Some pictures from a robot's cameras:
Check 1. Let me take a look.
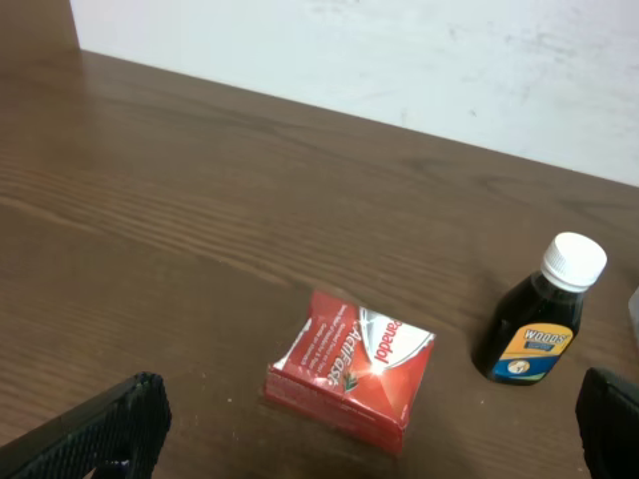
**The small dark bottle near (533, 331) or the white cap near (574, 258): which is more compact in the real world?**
The white cap

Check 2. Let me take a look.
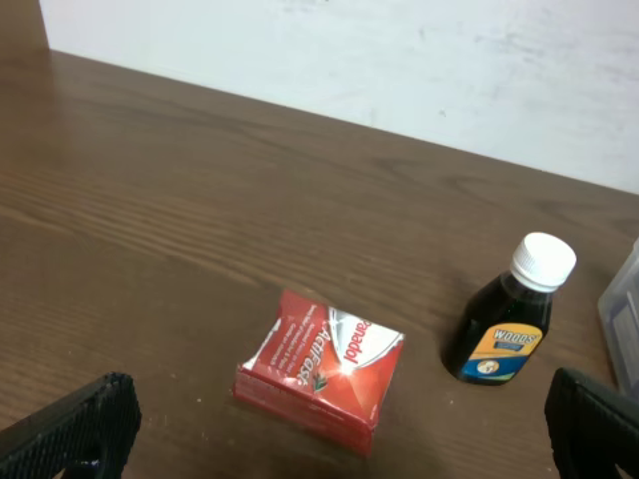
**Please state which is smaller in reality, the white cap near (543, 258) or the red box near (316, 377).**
The white cap

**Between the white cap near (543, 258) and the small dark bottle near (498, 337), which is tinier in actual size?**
The white cap

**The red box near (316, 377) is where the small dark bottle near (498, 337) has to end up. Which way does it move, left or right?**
Left

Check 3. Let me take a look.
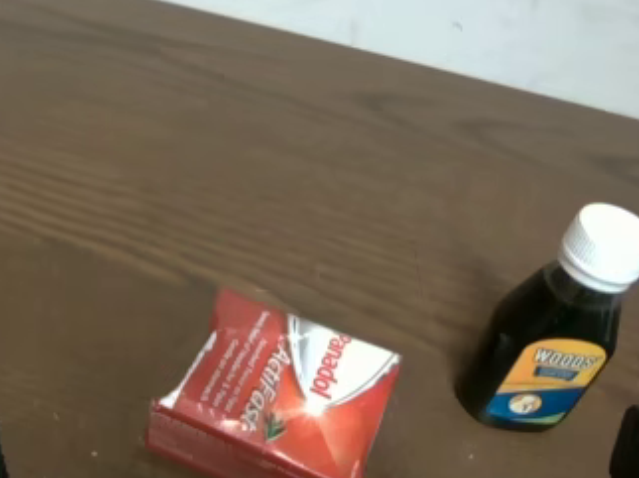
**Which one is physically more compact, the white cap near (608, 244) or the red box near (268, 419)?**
The white cap

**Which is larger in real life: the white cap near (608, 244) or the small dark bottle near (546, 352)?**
The small dark bottle

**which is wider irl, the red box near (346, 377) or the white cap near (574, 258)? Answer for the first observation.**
The red box

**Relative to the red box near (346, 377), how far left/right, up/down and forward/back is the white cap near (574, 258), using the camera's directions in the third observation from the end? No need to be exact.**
12 centimeters right, 7 centimeters up and 1 centimeter back

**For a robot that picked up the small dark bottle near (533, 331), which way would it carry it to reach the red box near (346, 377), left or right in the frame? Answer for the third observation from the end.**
Left

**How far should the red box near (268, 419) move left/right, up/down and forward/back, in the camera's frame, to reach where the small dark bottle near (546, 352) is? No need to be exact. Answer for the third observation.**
11 centimeters right, 2 centimeters up and 2 centimeters forward

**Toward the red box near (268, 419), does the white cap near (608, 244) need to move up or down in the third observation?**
Down

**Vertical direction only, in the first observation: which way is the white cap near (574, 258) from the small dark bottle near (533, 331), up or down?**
Up

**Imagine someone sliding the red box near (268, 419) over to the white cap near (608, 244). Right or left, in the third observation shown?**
Right

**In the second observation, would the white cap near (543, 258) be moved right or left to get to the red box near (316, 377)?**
Left

